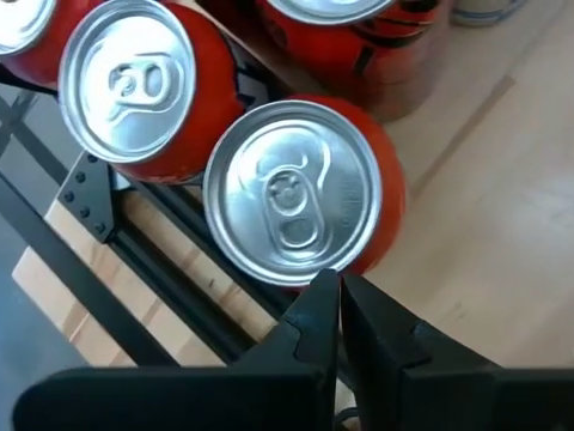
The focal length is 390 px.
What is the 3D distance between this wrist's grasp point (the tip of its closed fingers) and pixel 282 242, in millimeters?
21

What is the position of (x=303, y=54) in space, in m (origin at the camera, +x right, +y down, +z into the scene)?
(0.005, -0.051, 0.124)

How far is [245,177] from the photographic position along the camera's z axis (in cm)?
12.2

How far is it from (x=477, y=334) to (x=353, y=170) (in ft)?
0.656

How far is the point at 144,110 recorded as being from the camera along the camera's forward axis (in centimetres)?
12.9

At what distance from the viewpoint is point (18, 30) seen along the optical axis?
144mm

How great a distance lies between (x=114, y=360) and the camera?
0.352m

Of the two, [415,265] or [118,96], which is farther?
[415,265]

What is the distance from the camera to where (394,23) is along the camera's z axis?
0.353ft

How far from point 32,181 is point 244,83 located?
5.440 ft

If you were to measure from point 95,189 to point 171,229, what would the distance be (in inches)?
2.66

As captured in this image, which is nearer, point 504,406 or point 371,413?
point 504,406

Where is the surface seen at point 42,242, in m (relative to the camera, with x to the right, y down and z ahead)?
(-0.080, 0.009, 0.130)

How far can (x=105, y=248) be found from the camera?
34.4 centimetres

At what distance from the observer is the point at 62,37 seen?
5.68 inches

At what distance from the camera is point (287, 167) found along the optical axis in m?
0.114

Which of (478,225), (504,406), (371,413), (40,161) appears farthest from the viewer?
(40,161)

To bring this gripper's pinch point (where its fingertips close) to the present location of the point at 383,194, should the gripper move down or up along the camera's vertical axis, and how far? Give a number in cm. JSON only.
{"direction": "up", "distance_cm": 2.6}

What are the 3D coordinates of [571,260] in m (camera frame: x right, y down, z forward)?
(0.177, 0.028, 0.231)

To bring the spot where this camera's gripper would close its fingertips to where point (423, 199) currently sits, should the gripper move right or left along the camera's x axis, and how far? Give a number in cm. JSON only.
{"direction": "right", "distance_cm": 7.8}

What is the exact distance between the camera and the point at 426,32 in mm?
119

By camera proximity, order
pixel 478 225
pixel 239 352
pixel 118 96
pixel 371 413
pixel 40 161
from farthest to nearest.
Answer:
pixel 40 161 → pixel 239 352 → pixel 478 225 → pixel 118 96 → pixel 371 413

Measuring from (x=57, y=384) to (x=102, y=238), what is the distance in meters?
0.310

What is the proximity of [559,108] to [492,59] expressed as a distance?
0.217 ft

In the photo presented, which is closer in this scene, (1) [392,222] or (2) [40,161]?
(1) [392,222]

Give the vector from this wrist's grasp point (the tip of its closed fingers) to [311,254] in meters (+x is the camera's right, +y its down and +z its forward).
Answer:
(-0.008, -0.009, 0.005)

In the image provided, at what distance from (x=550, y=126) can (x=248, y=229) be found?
0.215 meters
